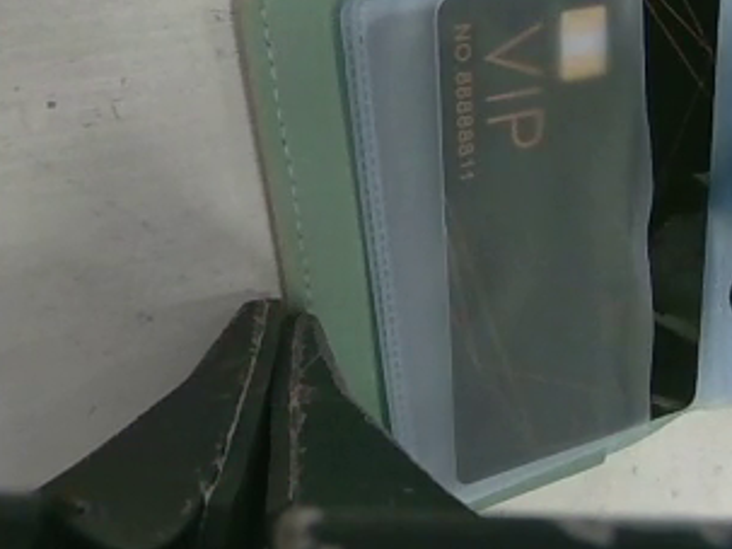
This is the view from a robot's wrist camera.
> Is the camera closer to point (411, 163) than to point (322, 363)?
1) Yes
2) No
2)
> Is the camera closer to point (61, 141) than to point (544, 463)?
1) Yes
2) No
1)
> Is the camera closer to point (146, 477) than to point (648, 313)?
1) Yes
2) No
1)
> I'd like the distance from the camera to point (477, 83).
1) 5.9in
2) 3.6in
1)
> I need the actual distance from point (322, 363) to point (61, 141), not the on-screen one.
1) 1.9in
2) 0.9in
1)
